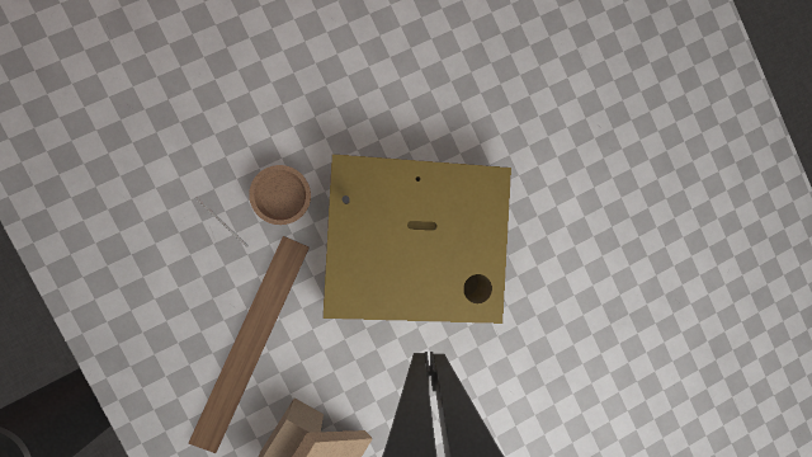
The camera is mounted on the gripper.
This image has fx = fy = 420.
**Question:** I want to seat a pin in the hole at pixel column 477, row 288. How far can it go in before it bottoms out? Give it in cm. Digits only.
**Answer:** 5

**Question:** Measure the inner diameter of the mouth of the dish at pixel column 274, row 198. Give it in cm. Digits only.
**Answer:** 5

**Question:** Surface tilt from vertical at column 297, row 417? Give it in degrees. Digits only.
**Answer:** 0

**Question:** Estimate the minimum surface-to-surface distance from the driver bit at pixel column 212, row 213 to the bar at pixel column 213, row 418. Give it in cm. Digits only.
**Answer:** 3

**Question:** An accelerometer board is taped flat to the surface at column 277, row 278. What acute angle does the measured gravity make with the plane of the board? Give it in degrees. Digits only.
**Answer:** 90

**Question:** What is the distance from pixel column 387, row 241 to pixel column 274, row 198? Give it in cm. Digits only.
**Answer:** 13

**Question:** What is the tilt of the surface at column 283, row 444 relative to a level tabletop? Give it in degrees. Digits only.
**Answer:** 0

